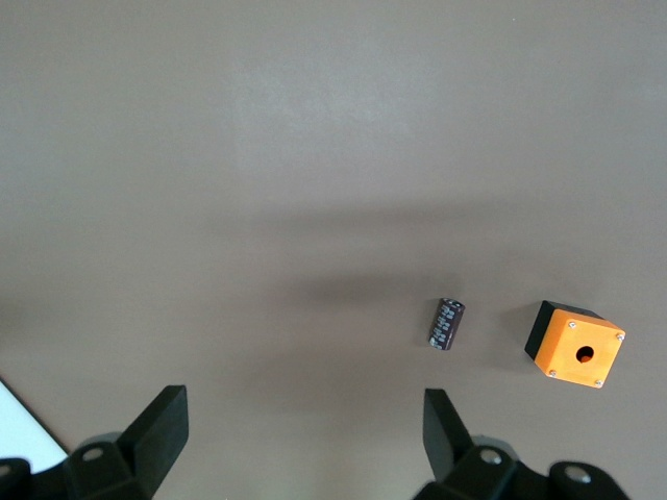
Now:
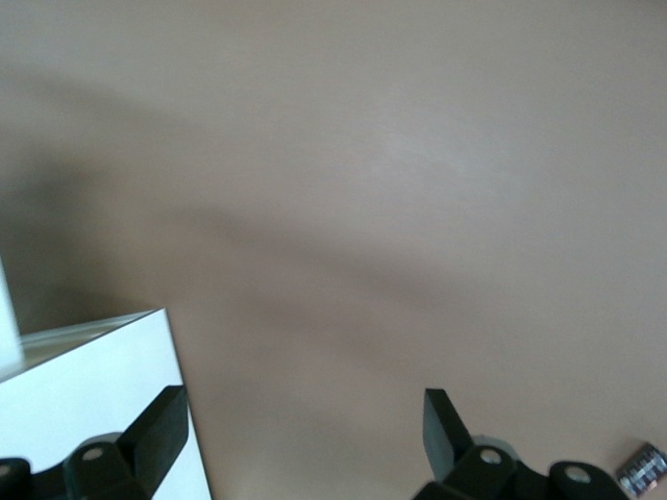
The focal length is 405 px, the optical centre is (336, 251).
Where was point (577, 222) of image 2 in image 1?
[288, 135]
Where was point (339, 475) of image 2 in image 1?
[209, 443]
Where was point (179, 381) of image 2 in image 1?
[33, 422]
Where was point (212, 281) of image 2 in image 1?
[12, 323]
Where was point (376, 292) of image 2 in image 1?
[153, 272]
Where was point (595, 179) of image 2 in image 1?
[283, 89]
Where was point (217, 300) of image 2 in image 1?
[25, 337]
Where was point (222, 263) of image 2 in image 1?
[11, 302]
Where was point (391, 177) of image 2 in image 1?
[110, 163]
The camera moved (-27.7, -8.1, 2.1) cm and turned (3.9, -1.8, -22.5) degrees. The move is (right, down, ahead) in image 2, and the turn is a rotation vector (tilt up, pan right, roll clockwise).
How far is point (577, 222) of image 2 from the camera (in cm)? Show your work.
In image 1: (288, 135)
Lens distortion: small
Without the rotation = (288, 135) rotated by (-3.9, 1.8, 22.5) degrees = (343, 157)
Shift in x = 343 - 577 = -234 px
Pixels from centre = 343 - 336 = 7 px
Depth = (focal length * move right - pixels from centre * move ahead) / shift = (405 * (-27.7) - 7 * 2.1) / (-234) = (-11218.5 - 14.7) / (-234) = -11233.2 / (-234) = 48.0 cm
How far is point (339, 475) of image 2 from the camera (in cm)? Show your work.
In image 1: (209, 443)
Lens distortion: small
Without the rotation = (209, 443) rotated by (-3.9, 1.8, 22.5) degrees = (149, 412)
Shift in x = 149 - 339 = -190 px
Pixels from centre = 149 - 336 = -187 px
Depth = (focal length * move right - pixels from centre * move ahead) / shift = (405 * (-27.7) - (-187) * 2.1) / (-190) = (-11218.5 - (-392.7)) / (-190) = -10825.8 / (-190) = 57.0 cm
